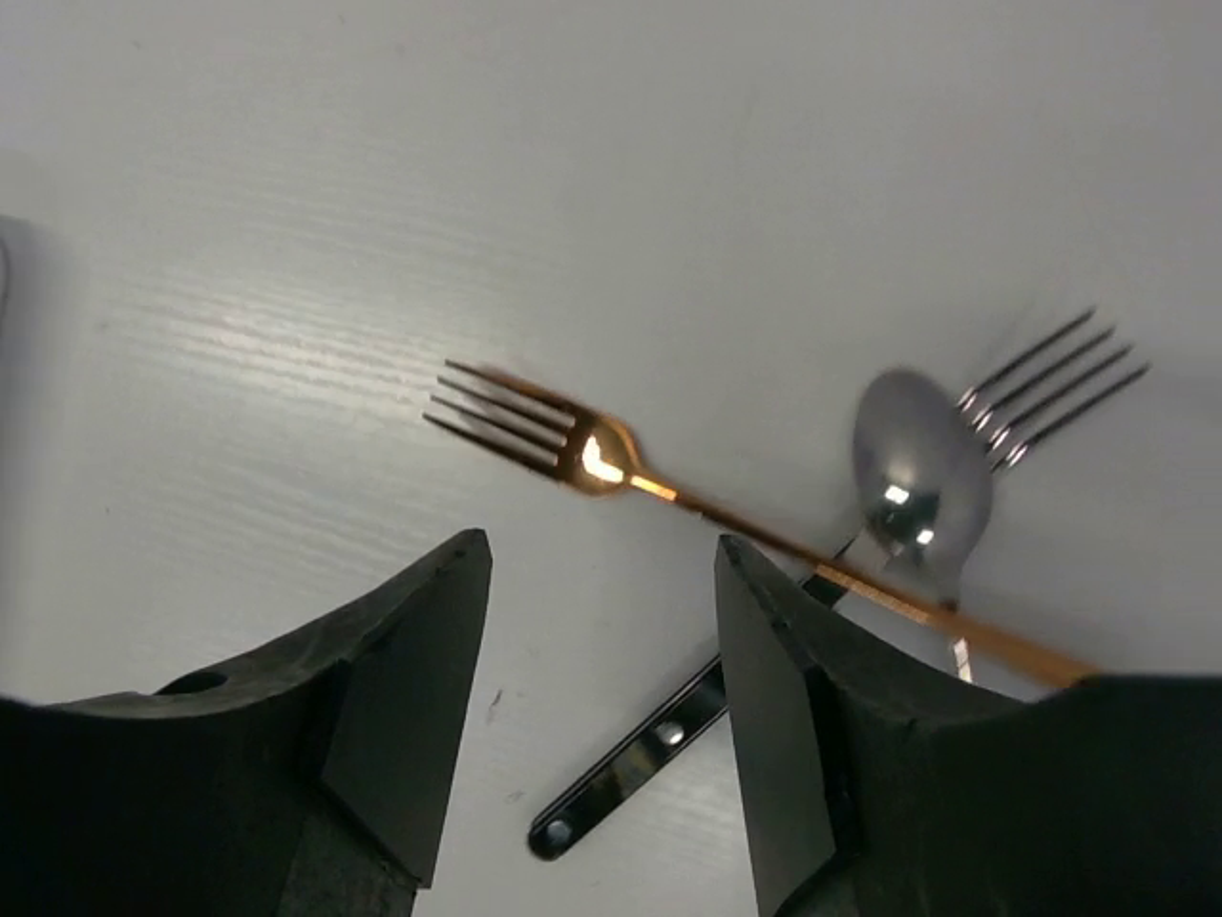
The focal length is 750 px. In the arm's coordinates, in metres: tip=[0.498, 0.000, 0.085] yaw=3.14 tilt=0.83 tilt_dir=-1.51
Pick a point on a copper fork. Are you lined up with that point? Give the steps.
Copper fork: at (573, 451)
Going straight down, the gripper lands at: (628, 507)
Gap right in the image ~ -0.015 m
Gap up in the image ~ 0.017 m
Image right, in the arm's axes = (cos(yaw), sin(yaw)) = (cos(3.14), sin(3.14)) = (-1.000, 0.002)
Image up, in the arm's axes = (-sin(yaw), cos(yaw)) = (-0.002, -1.000)
Move = gap right * image right + gap up * image up = -0.015 * (-1.000, 0.002) + 0.017 * (-0.002, -1.000) = (0.015, -0.017) m
Target = tip + move = (0.498, 0.000) + (0.015, -0.017) = (0.513, -0.017) m
Length of the move = sqrt(0.015**2 + (-0.017)**2) = 0.023 m
Lined up (within 0.02 m)? 0.023 >= 0.02, so no
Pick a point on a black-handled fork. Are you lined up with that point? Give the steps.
Black-handled fork: at (650, 755)
Going straight down, the gripper lands at: (628, 507)
Gap right in the image ~ 0.007 m
Gap up in the image ~ -0.072 m
Image right, in the arm's axes = (cos(yaw), sin(yaw)) = (cos(3.14), sin(3.14)) = (-1.000, 0.002)
Image up, in the arm's axes = (-sin(yaw), cos(yaw)) = (-0.002, -1.000)
Move = gap right * image right + gap up * image up = 0.007 * (-1.000, 0.002) + (-0.072) * (-0.002, -1.000) = (-0.007, 0.072) m
Target = tip + move = (0.498, 0.000) + (-0.007, 0.072) = (0.491, 0.072) m
Length of the move = sqrt((-0.007)**2 + 0.072**2) = 0.072 m
Lined up (within 0.02 m)? 0.072 >= 0.02, so no
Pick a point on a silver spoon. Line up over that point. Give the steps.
Silver spoon: at (923, 478)
Going straight down, the gripper lands at: (628, 507)
Gap right in the image ~ 0.083 m
Gap up in the image ~ 0.009 m
Image right, in the arm's axes = (cos(yaw), sin(yaw)) = (cos(3.14), sin(3.14)) = (-1.000, 0.002)
Image up, in the arm's axes = (-sin(yaw), cos(yaw)) = (-0.002, -1.000)
Move = gap right * image right + gap up * image up = 0.083 * (-1.000, 0.002) + 0.009 * (-0.002, -1.000) = (-0.083, -0.009) m
Target = tip + move = (0.498, 0.000) + (-0.083, -0.009) = (0.415, -0.009) m
Length of the move = sqrt((-0.083)**2 + (-0.009)**2) = 0.083 m
Lined up already (within 0.02 m)? 0.083 >= 0.02, so no
